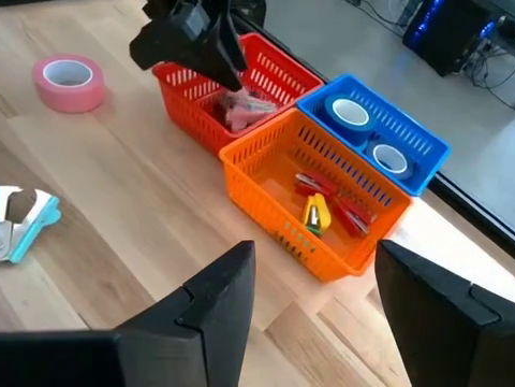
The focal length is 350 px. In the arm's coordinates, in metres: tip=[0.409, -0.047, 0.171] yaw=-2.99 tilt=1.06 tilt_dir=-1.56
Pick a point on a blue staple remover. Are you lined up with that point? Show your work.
Blue staple remover: at (10, 237)
Spot straight below the gripper: (242, 375)
Gap right in the picture ~ -0.176 m
Gap up in the picture ~ 0.075 m
Picture right, in the arm's axes = (cos(yaw), sin(yaw)) = (cos(-2.99), sin(-2.99)) = (-0.989, -0.151)
Picture up, in the arm's axes = (-sin(yaw), cos(yaw)) = (0.151, -0.989)
Move = gap right * picture right + gap up * picture up = -0.176 * (-0.989, -0.151) + 0.075 * (0.151, -0.989) = (0.185, -0.048) m
Target = tip + move = (0.409, -0.047) + (0.185, -0.048) = (0.594, -0.095) m
Distance to move = sqrt(0.185**2 + (-0.048)**2) = 0.191 m
Lined up (within 0.02 m)? 0.191 >= 0.02, so no
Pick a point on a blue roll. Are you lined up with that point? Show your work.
Blue roll: at (349, 119)
Spot straight below the gripper: (242, 375)
Gap right in the picture ~ 0.089 m
Gap up in the picture ~ 0.246 m
Picture right, in the arm's axes = (cos(yaw), sin(yaw)) = (cos(-2.99), sin(-2.99)) = (-0.989, -0.151)
Picture up, in the arm's axes = (-sin(yaw), cos(yaw)) = (0.151, -0.989)
Move = gap right * picture right + gap up * picture up = 0.089 * (-0.989, -0.151) + 0.246 * (0.151, -0.989) = (-0.051, -0.257) m
Target = tip + move = (0.409, -0.047) + (-0.051, -0.257) = (0.358, -0.304) m
Distance to move = sqrt((-0.051)**2 + (-0.257)**2) = 0.262 m
Lined up (within 0.02 m)? 0.262 >= 0.02, so no
